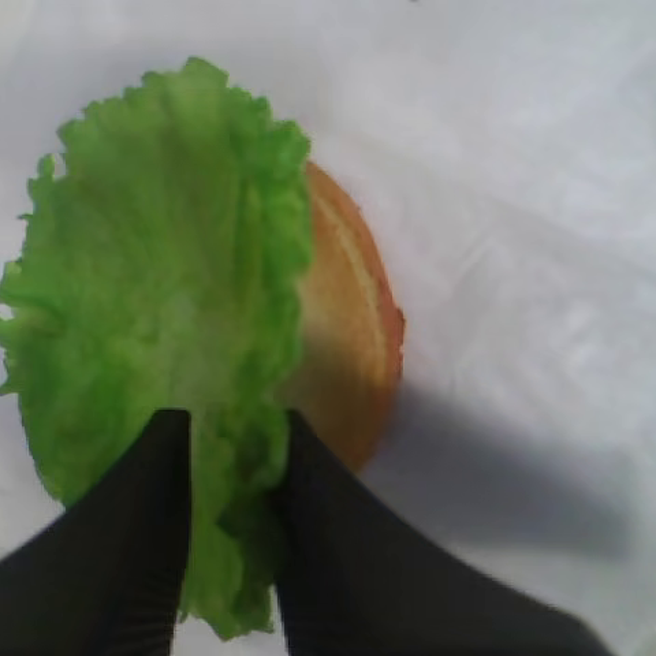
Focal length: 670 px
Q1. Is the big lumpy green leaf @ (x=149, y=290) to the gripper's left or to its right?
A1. left

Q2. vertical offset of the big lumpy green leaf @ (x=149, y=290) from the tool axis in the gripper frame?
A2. up 1.9 cm

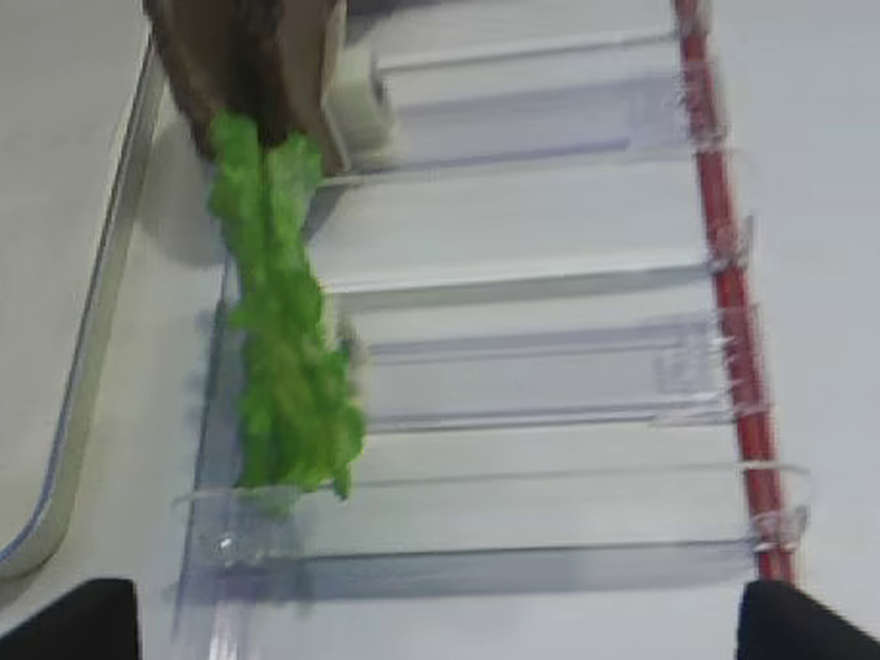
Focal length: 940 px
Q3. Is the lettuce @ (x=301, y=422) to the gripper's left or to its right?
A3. left

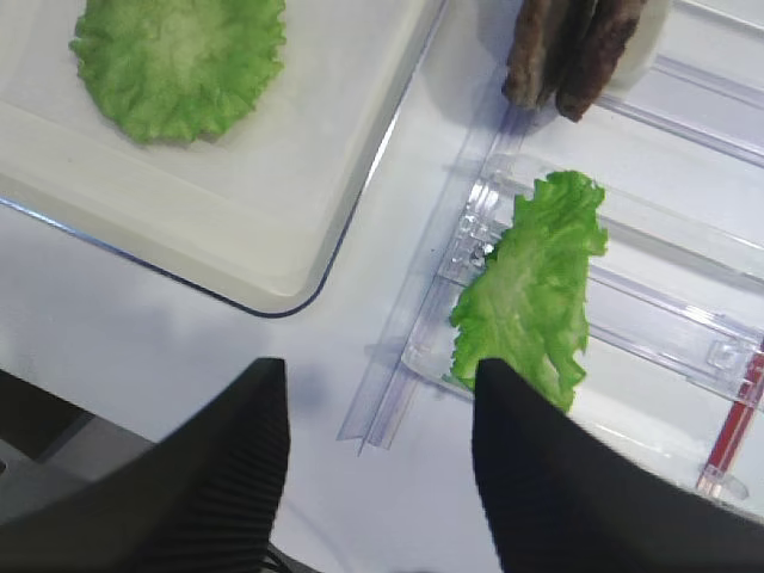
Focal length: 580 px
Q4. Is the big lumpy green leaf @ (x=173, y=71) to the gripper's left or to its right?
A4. left

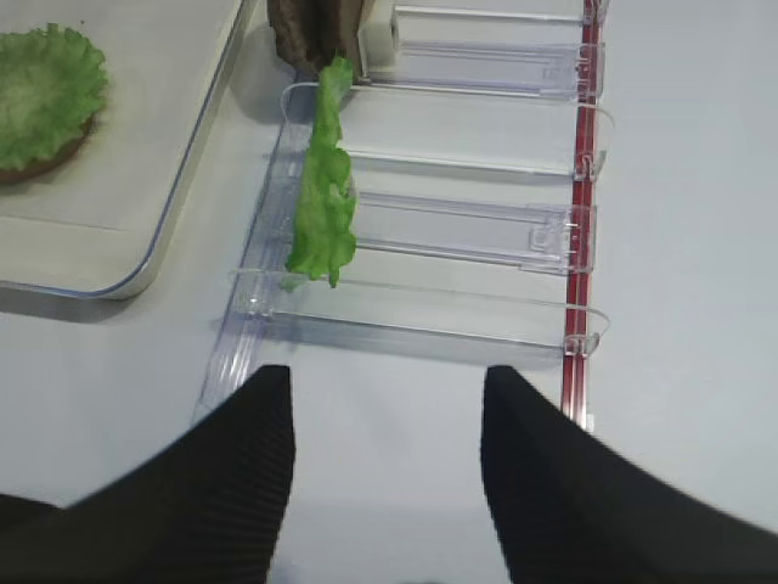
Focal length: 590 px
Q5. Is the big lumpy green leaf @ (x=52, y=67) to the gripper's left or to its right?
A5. left

